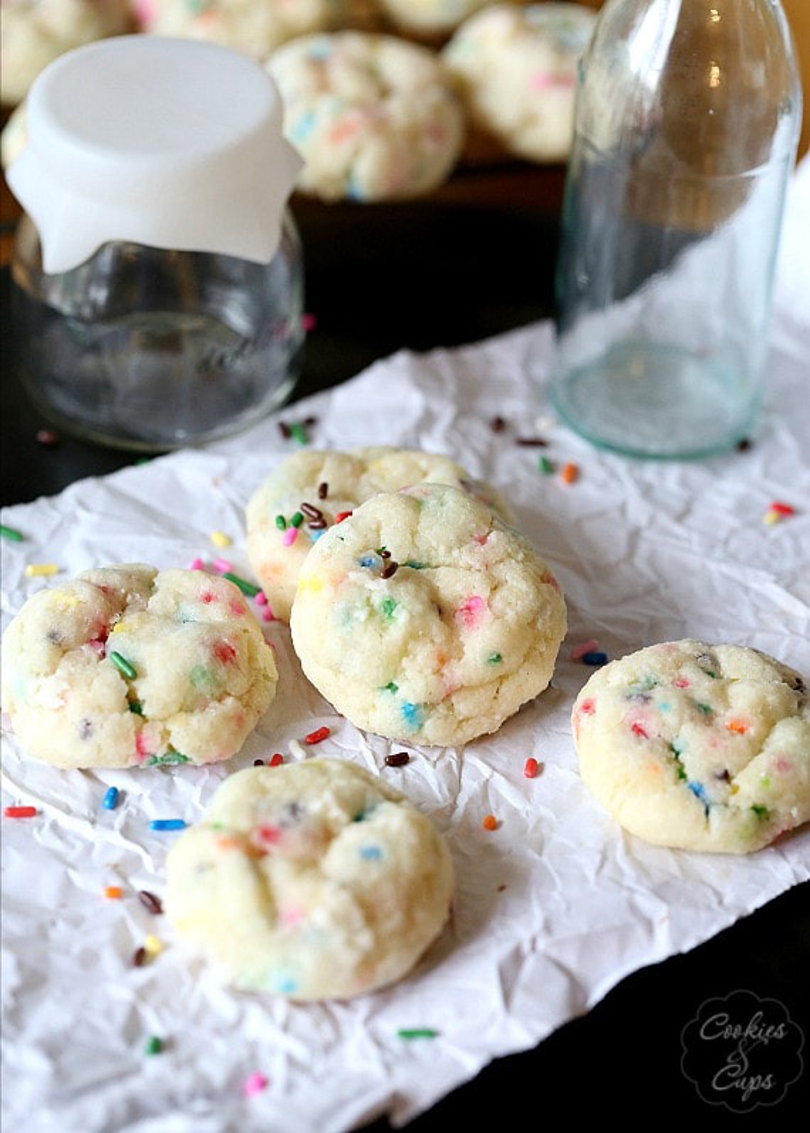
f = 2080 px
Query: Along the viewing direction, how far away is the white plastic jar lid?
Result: ~44.4 cm
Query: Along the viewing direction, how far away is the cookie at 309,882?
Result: ~37.5 cm
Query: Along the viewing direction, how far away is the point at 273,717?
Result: ~42.7 cm
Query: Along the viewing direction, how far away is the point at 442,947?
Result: ~38.5 cm
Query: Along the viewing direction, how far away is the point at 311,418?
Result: ~50.1 cm
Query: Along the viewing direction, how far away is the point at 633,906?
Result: ~39.1 cm
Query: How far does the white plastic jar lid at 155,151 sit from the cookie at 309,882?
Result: ~16.5 cm
